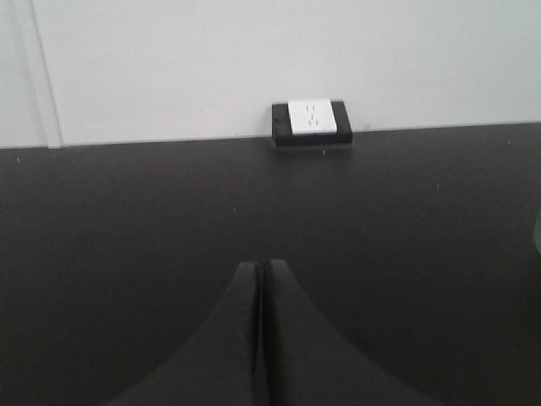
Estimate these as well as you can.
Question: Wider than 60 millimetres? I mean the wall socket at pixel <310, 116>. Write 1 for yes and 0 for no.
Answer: 1

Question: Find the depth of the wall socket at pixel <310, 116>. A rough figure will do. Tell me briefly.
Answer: Around 819 millimetres.

